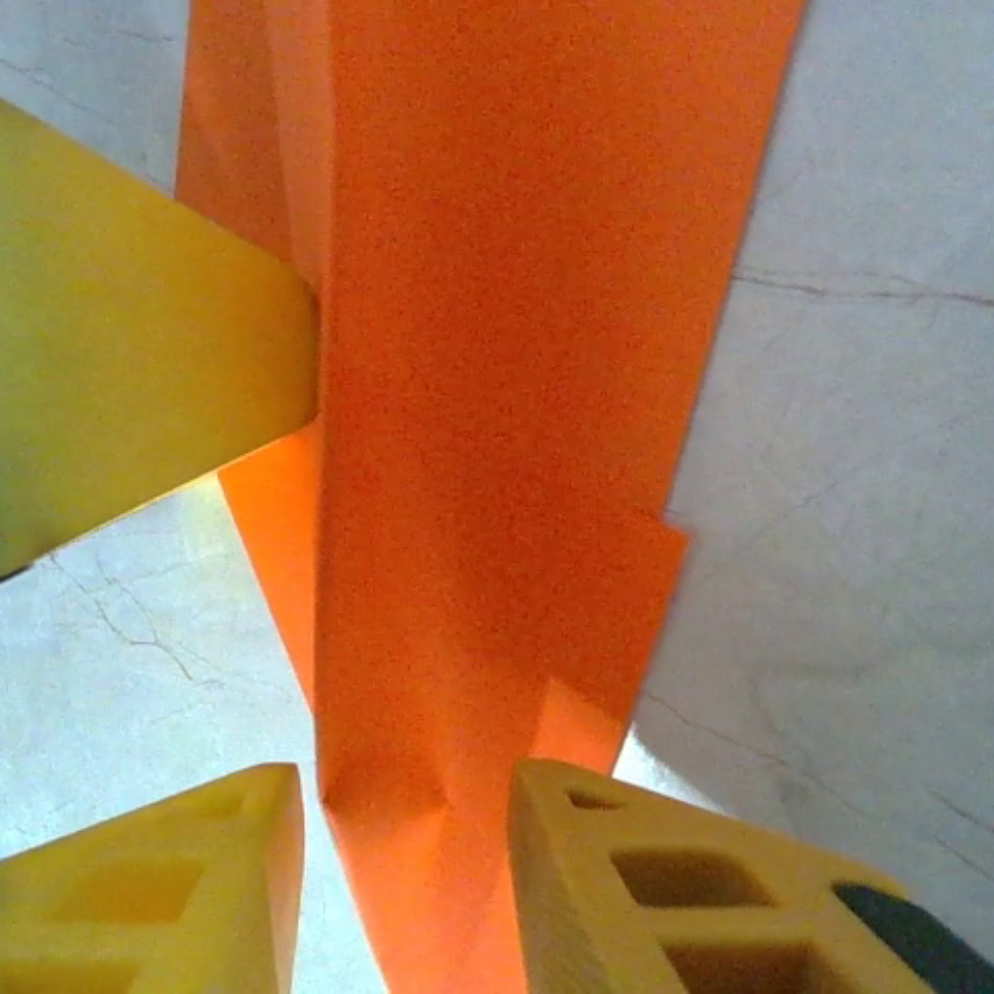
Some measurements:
1. What lateral correction lines the TCP up with the orange paper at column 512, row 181 in centimeters? Digits only. Count right as positive.
1.3
2. In the gripper's own coordinates, how far up or down is the orange paper from its approach axis in centimeters? Digits only. Count up as positive.
6.4
3. Tool tip moves 9 centimeters along its heading. Still short of the orange paper afterwards? Write 1 for yes and 0 for no.
0
